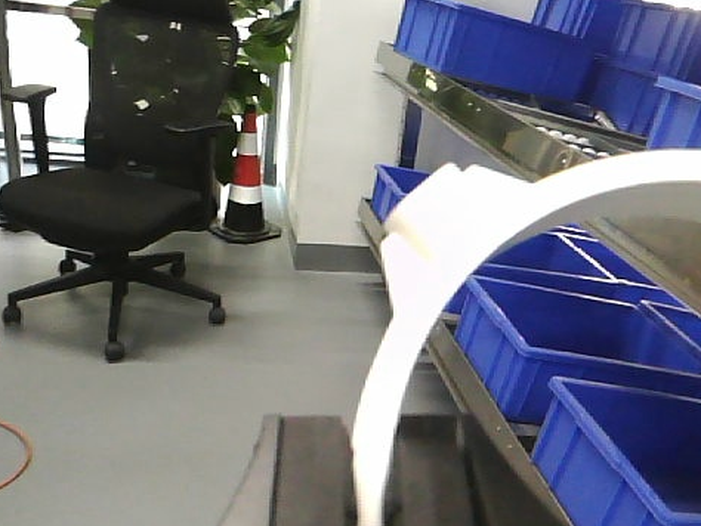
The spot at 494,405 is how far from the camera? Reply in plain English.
In camera coordinates, the spot at 494,405 has a depth of 125.9 centimetres.
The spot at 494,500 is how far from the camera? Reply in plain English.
In camera coordinates, the spot at 494,500 has a depth of 8.7 centimetres.
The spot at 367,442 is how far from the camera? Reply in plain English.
In camera coordinates, the spot at 367,442 has a depth of 9.8 centimetres.
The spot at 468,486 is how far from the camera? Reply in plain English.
In camera coordinates, the spot at 468,486 has a depth of 9.0 centimetres.
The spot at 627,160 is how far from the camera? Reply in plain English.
In camera coordinates, the spot at 627,160 has a depth of 11.9 centimetres.
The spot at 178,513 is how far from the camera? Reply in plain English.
In camera coordinates, the spot at 178,513 has a depth of 158.9 centimetres.
